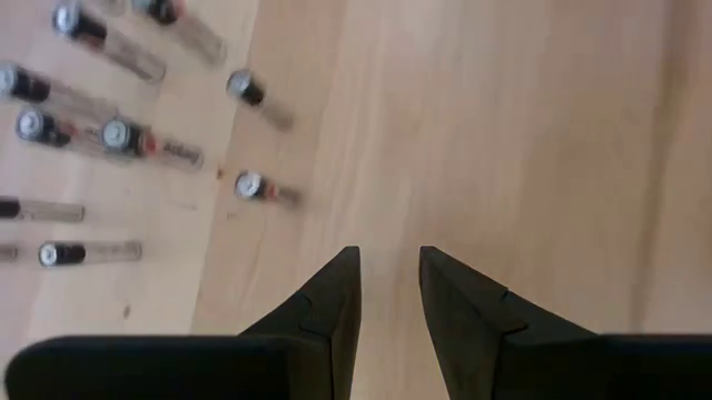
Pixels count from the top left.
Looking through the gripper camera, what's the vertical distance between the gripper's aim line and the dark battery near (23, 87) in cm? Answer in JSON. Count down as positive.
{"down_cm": -5.0}
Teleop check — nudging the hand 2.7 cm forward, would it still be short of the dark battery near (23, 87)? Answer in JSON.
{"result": true}
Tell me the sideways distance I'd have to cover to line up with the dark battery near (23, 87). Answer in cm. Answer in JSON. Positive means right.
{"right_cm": -15.2}
